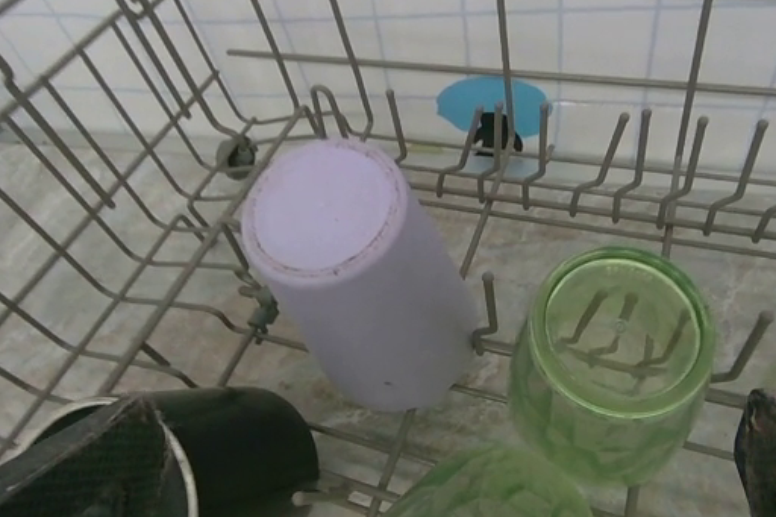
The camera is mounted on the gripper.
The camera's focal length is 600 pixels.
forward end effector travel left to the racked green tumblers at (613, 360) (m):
0.092
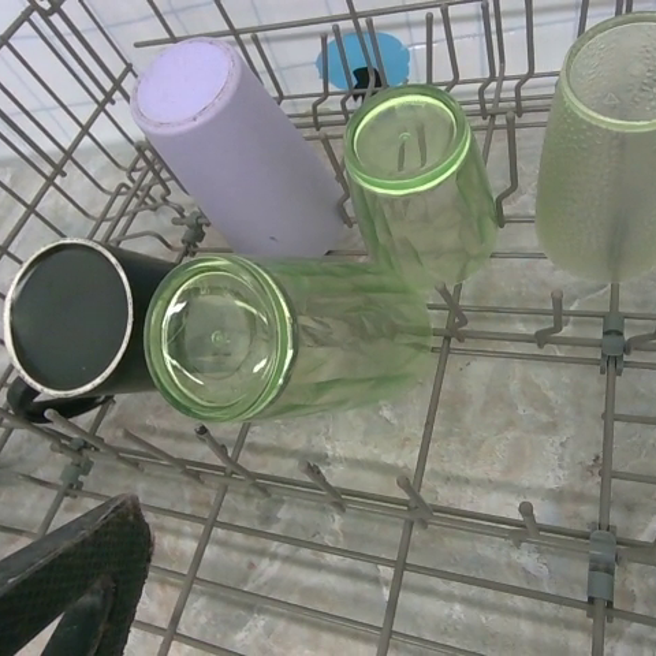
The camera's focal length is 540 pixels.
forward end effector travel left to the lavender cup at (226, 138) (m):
0.205
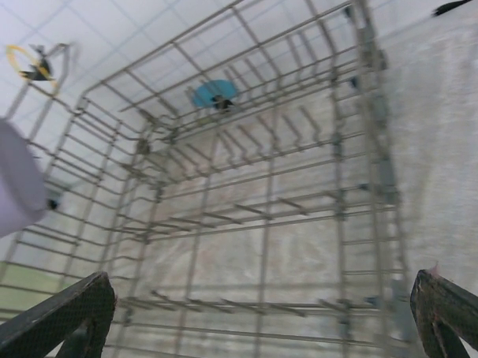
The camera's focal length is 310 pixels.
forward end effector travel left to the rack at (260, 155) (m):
0.361
